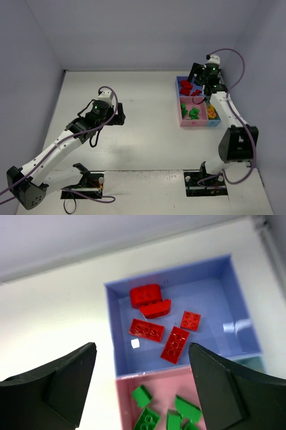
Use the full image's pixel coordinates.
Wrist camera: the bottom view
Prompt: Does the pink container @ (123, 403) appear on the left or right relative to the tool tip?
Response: Looks like left.

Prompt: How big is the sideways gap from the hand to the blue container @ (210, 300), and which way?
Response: 13.6 cm to the right, approximately.

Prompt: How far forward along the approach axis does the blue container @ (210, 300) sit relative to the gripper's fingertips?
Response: The blue container @ (210, 300): 18.1 cm.

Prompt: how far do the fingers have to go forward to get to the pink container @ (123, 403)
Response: Approx. 0.6 cm.

